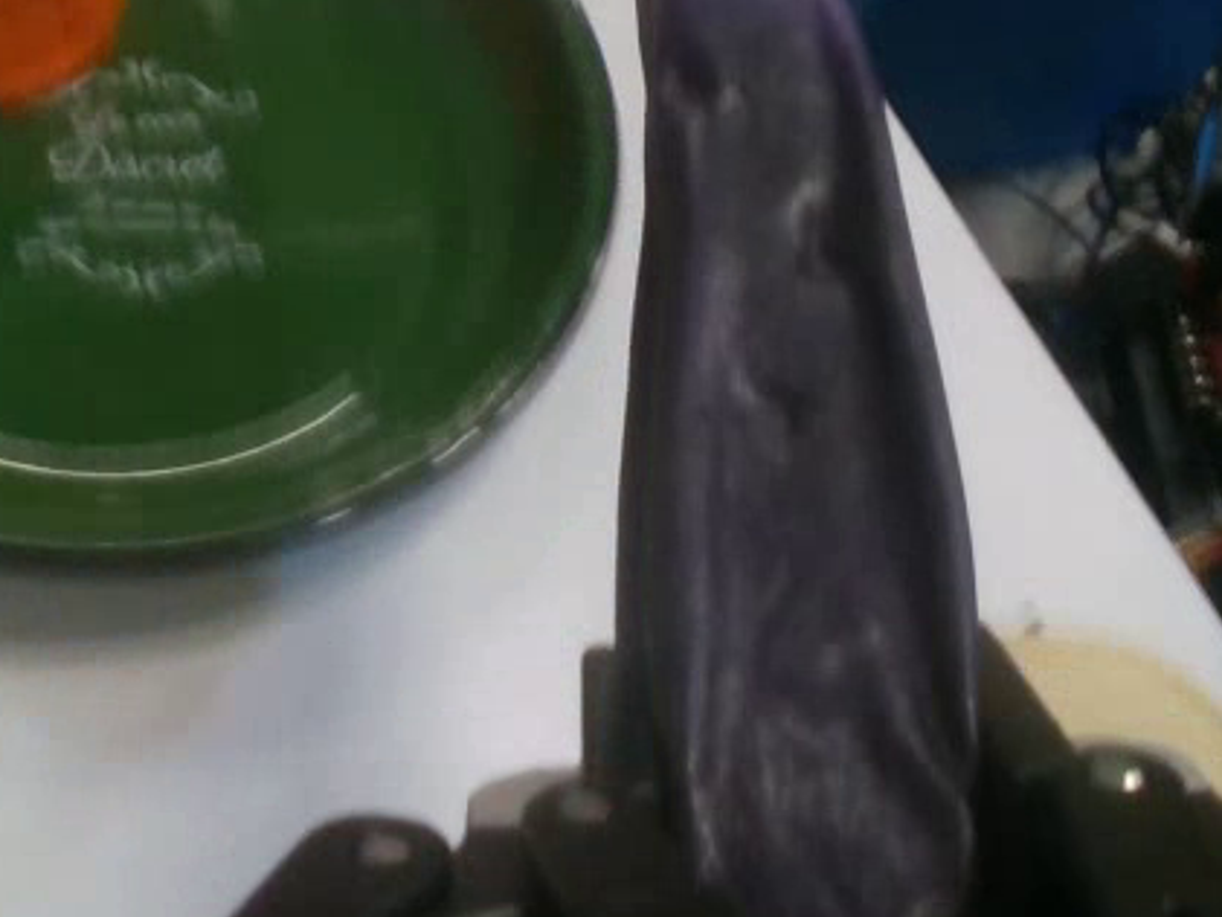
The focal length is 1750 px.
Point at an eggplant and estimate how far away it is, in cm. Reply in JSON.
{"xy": [793, 561], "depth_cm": 16.2}
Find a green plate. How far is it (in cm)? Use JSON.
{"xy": [187, 306], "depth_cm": 39.3}
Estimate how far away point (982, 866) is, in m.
0.150
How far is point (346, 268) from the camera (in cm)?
40.6
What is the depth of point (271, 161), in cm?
41.5
